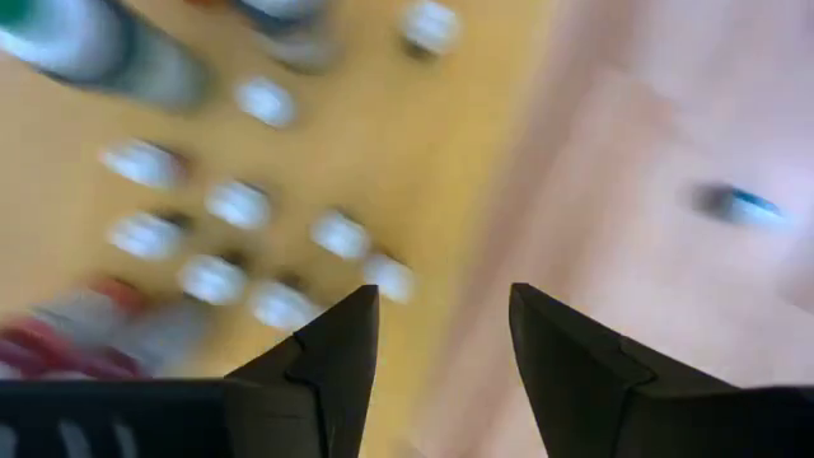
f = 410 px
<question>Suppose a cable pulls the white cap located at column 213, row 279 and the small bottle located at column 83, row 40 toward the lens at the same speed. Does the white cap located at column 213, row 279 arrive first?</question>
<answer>no</answer>
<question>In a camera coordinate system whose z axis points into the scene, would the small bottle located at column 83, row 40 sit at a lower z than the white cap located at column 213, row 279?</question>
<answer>yes</answer>
